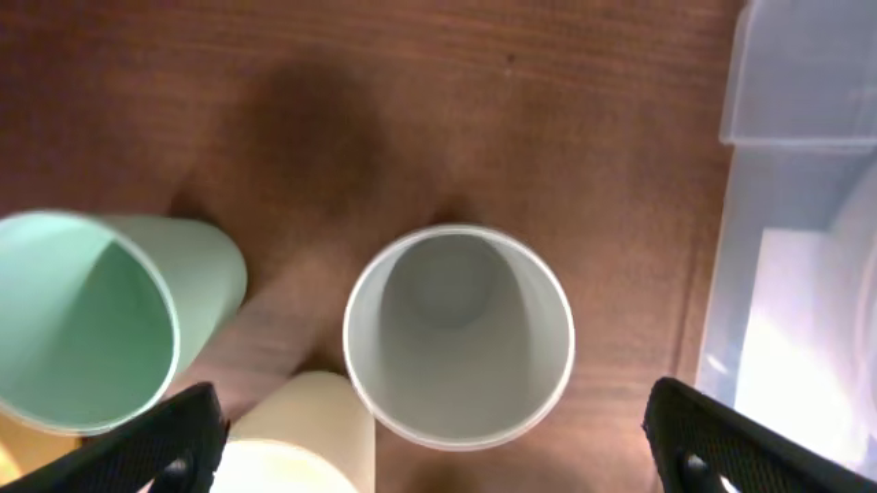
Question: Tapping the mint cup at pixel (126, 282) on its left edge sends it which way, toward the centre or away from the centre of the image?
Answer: Toward the centre

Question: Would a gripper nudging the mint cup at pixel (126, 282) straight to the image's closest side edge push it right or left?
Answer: Left

